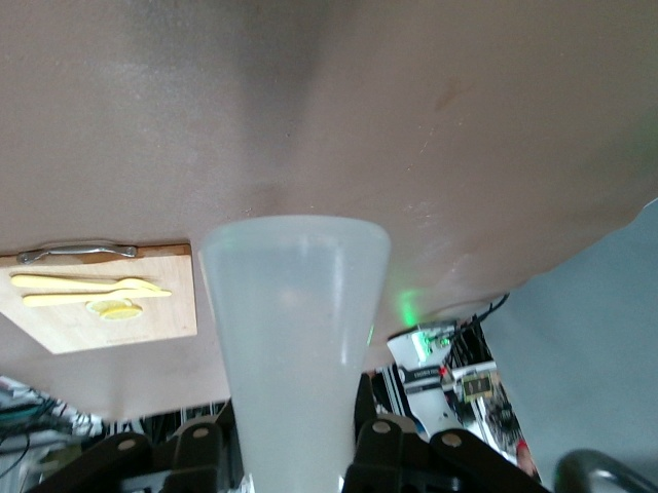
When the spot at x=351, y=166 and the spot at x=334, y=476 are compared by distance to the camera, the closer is the spot at x=334, y=476.
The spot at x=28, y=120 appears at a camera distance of 11.5 inches.
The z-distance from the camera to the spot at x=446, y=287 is 36.2 inches.
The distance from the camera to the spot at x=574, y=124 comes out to 17.9 inches.
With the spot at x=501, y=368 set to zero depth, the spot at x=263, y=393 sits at -75.5 inches.
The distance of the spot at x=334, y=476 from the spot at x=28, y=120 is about 12.9 inches.
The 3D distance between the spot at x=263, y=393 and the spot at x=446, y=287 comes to 33.2 inches.
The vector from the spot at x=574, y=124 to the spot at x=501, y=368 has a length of 73.4 inches.
